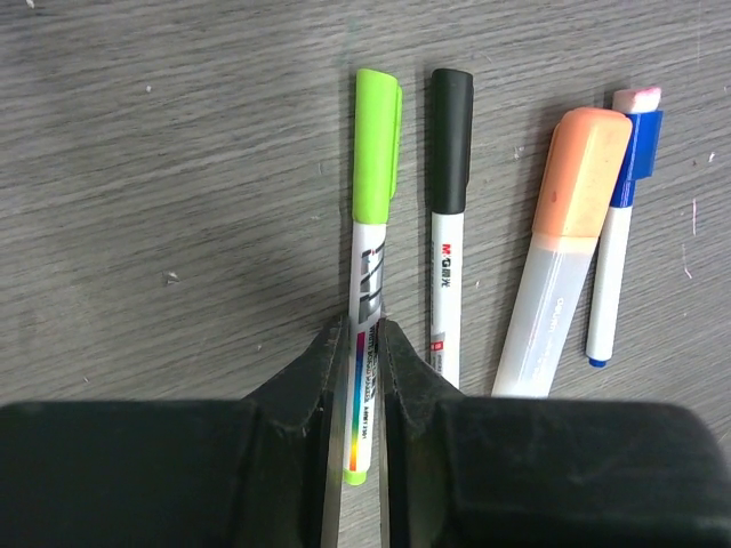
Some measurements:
Distance from the claw tips to the blue pen at (x=637, y=103) is estimated at 0.116m.
The camera is separated from the small bright green plastic cap at (x=354, y=478) by 0.164m.
